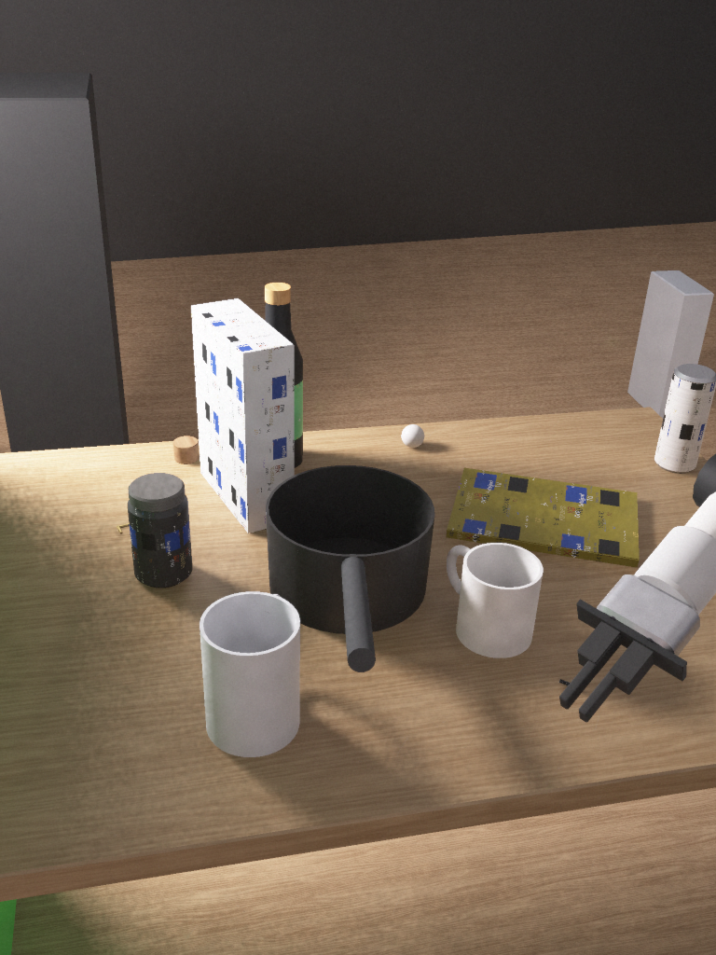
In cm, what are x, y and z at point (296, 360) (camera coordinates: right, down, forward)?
(-7.4, -14.0, 114.5)

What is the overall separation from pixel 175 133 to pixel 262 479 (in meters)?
3.422

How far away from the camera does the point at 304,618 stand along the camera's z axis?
0.945 meters

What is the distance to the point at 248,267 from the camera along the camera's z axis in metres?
4.256

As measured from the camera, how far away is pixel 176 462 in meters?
1.218

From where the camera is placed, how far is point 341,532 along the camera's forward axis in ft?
3.518

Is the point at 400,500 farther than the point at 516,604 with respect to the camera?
Yes

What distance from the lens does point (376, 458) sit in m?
1.243

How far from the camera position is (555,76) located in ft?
14.685

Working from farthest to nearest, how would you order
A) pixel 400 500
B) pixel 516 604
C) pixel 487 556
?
pixel 400 500
pixel 487 556
pixel 516 604

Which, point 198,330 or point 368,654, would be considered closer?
point 368,654

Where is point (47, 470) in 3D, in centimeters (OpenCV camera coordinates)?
(-38.6, -0.9, 118.9)

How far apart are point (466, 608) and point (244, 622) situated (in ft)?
0.717

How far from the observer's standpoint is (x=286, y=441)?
1.049 m

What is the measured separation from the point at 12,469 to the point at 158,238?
129.67 inches

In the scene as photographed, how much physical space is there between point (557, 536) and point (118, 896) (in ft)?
3.220

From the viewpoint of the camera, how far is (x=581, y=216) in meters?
4.892
